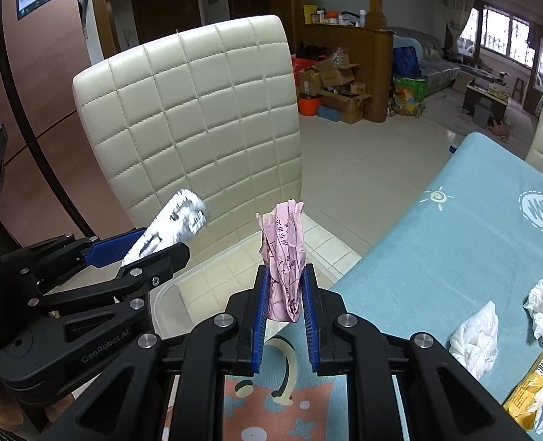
the spot at (457, 333) distance to camera: 13.2 centimetres
the spot at (390, 323) distance to camera: 16.7 centimetres
camera proximity the spot at (406, 313) vs the spot at (111, 108): the spot at (406, 313)
measured depth of the spot at (390, 73): 167.9 centimetres
the spot at (201, 292) distance from viewpoint: 53.3 centimetres
range the spot at (390, 73) to the spot at (457, 333): 222.7 centimetres
camera-to-spot at (420, 87) distance: 183.9 centimetres
